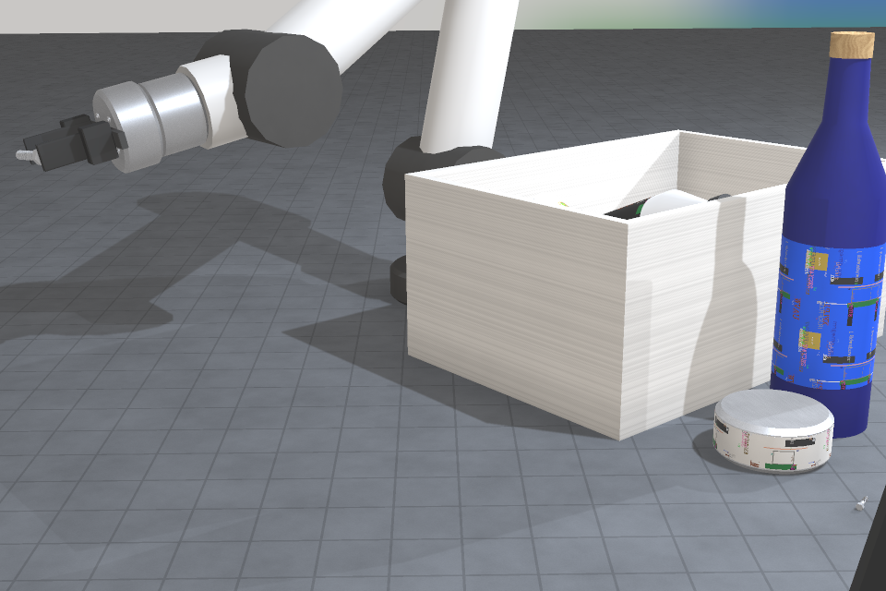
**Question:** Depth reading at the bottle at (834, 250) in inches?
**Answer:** 33.3

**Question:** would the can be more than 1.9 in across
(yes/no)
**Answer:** Yes.

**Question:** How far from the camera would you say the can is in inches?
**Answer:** 32.2

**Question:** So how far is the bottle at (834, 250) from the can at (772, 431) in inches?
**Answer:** 5.6

